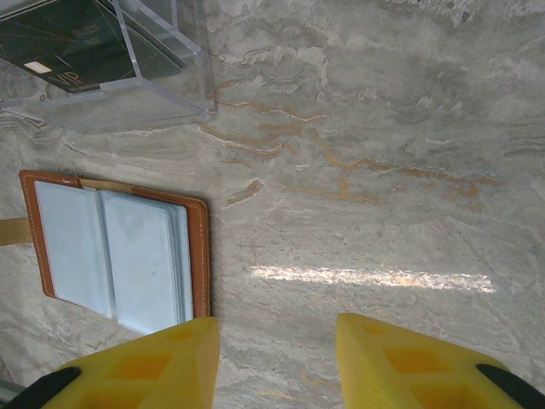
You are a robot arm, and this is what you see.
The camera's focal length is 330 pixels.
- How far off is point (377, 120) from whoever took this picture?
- 139 millimeters.
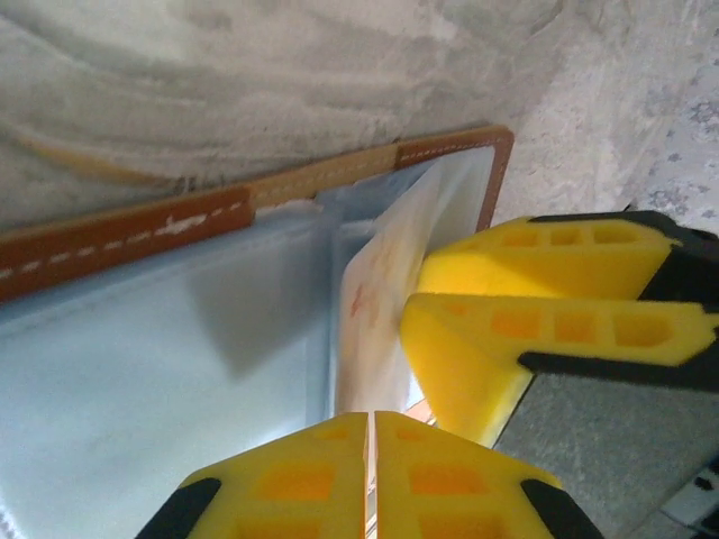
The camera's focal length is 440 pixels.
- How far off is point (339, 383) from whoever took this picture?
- 100 millimeters.
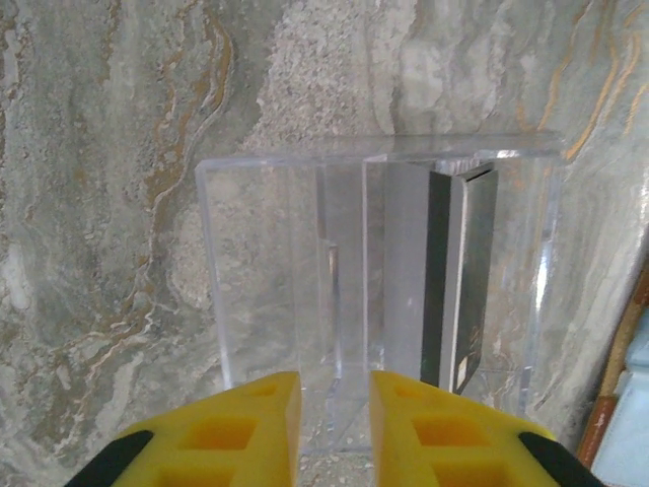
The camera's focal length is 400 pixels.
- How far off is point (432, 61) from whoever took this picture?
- 148 millimeters.
